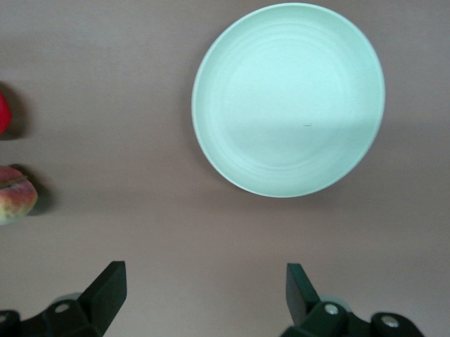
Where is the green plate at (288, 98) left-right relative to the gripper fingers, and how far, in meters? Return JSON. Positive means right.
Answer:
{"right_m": 0.090}
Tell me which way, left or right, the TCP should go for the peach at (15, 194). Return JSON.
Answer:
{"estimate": "left"}
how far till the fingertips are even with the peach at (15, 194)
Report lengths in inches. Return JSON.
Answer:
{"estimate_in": 7.3}
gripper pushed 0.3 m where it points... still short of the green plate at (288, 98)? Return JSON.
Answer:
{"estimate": false}
